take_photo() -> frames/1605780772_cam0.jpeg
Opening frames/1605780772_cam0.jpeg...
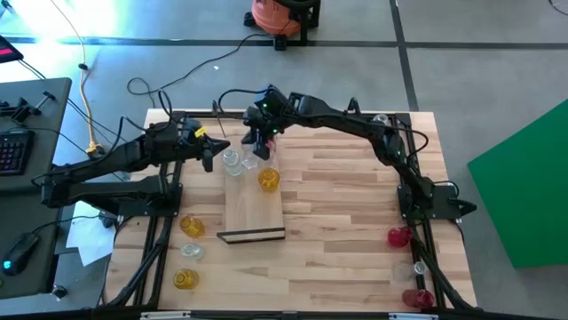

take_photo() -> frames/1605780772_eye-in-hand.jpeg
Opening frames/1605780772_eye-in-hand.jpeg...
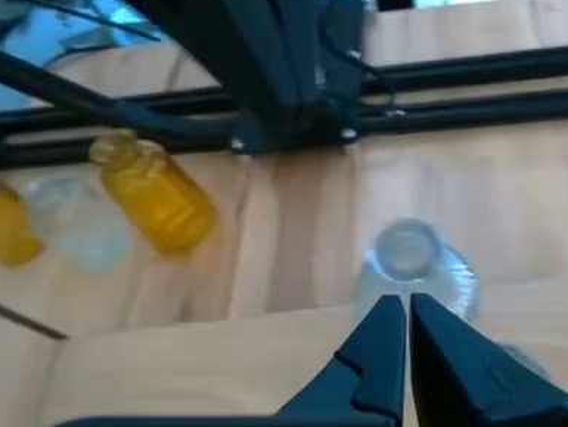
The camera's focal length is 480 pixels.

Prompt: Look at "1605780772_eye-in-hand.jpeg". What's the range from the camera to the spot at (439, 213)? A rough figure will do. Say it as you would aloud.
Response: Thirty-nine centimetres

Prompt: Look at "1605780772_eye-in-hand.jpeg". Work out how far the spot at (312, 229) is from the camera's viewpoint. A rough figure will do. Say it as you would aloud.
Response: Forty-two centimetres

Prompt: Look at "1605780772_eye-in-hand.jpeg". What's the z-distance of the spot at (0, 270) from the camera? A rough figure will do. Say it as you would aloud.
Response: Fifty centimetres

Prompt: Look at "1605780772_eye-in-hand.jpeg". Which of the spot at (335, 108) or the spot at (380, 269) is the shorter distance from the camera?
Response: The spot at (380, 269)

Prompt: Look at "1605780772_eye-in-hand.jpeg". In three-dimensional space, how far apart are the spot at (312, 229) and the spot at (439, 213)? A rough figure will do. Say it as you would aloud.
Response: Eleven centimetres

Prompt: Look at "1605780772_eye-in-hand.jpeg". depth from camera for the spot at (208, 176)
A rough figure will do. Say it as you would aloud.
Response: Forty-nine centimetres

